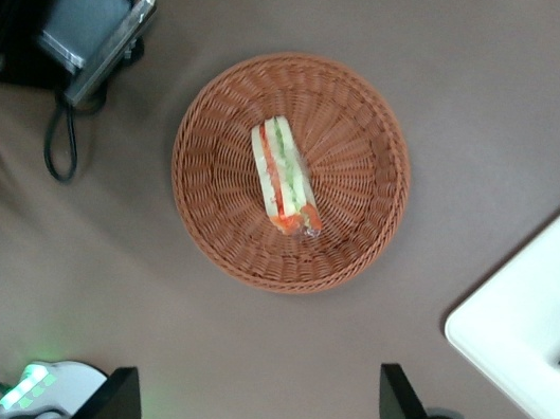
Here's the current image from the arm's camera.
- which way would the basket at <366, 156> have to go, left or right, to be in the middle of the frame horizontally?
- left
- As seen in the frame, should the tray at <525, 326> be carried up or down to reach the basket at <366, 156>?
- up
- I need to know whether the basket at <366, 156> is too wide for fingers that open to 40 centimetres. Is it? Write 1 for yes and 0 for no.
- 0
- which way would the tray at <525, 326> have to go, left or right, to be in the middle of the frame horizontally?
- left
